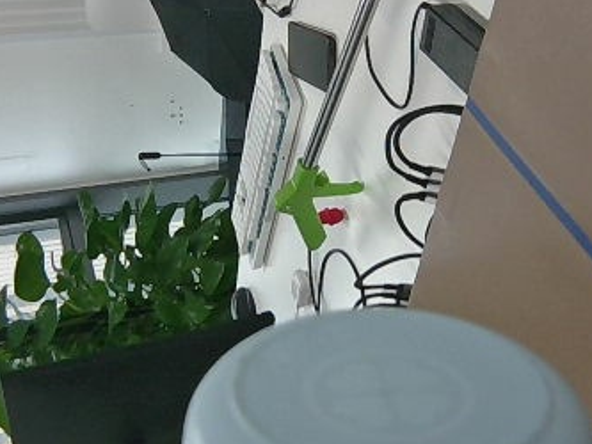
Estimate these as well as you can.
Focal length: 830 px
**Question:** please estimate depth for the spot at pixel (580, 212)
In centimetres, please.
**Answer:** Roughly 52.9 cm.

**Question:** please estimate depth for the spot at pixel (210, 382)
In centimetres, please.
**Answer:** Roughly 12.3 cm.

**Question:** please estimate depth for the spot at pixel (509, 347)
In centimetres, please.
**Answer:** Roughly 13.0 cm.

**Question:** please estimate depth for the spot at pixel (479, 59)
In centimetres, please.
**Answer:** Roughly 60.8 cm.

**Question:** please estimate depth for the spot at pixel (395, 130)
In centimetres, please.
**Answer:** Roughly 76.1 cm.

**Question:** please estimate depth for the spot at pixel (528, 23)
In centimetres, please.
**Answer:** Roughly 54.6 cm.

